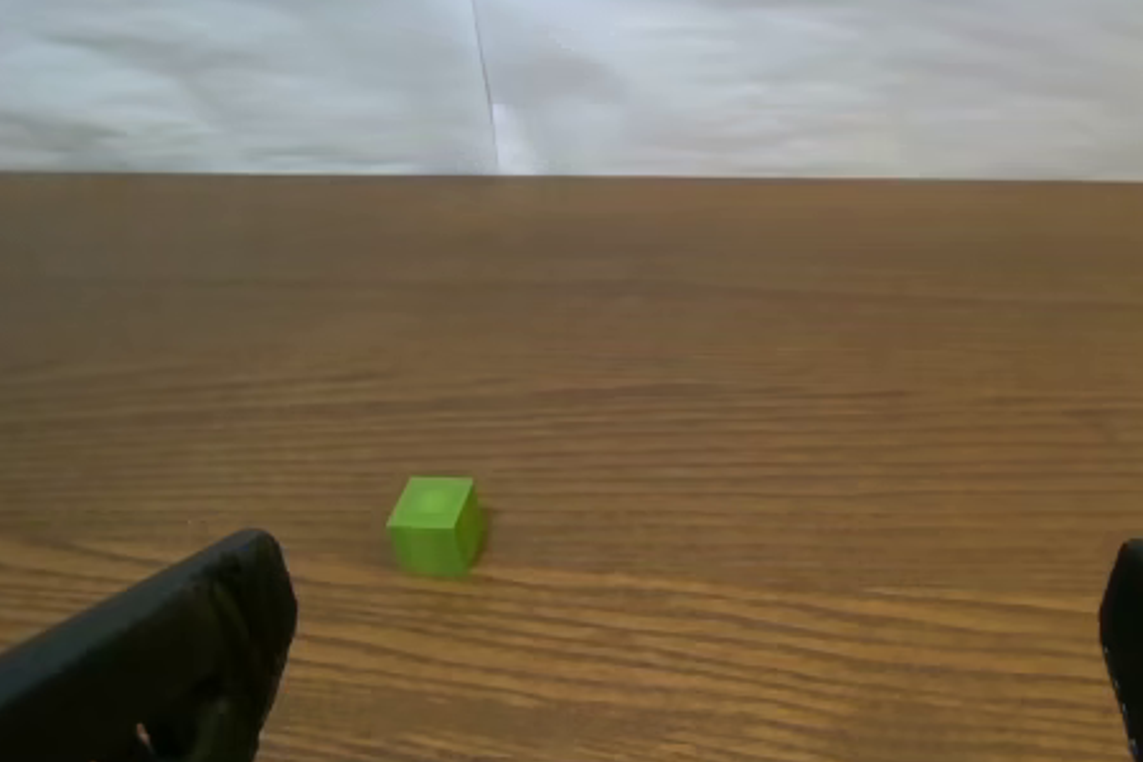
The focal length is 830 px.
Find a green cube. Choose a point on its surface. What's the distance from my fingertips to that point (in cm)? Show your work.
Where the fingertips would meet: pixel (694, 582), depth: about 9.9 cm
Green cube: pixel (433, 524), depth: about 31.0 cm
Forward = object depth - fingertip depth = 31.0 - 9.9 = 21.1 cm
Right of the fingertips: about -9.7 cm
Down from the fingertips: about 4.3 cm
Total distance = sqrt(forward^2 + right^2 + down^2) = sqrt(21.1^2 + (-9.7)^2 + 4.3^2) = 23.6 cm
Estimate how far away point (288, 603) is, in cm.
9.9
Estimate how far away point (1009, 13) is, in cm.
55.1
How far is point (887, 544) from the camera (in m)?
0.32
